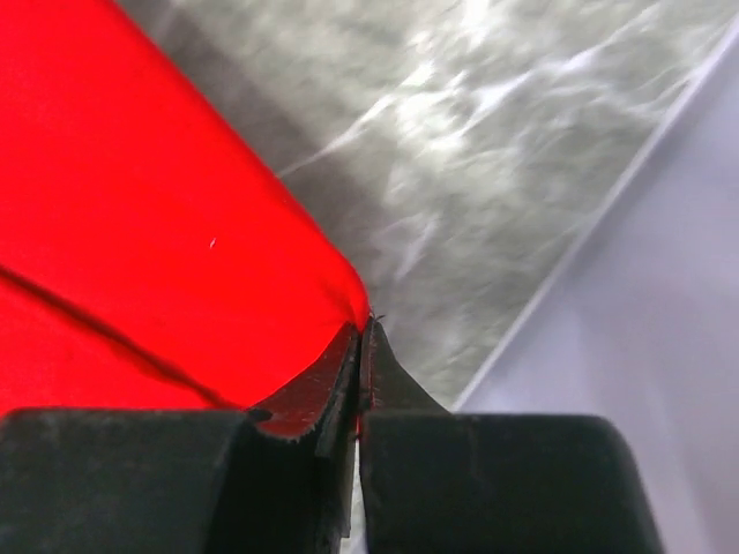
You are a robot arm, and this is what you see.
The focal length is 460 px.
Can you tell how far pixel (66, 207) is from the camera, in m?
0.157 m.
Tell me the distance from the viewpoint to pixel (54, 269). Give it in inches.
6.7 in.
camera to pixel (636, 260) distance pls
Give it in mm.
188 mm.
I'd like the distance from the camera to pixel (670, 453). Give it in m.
0.257 m.
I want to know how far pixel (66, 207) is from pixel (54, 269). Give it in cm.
2.8 cm.
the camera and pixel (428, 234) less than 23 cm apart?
Yep.
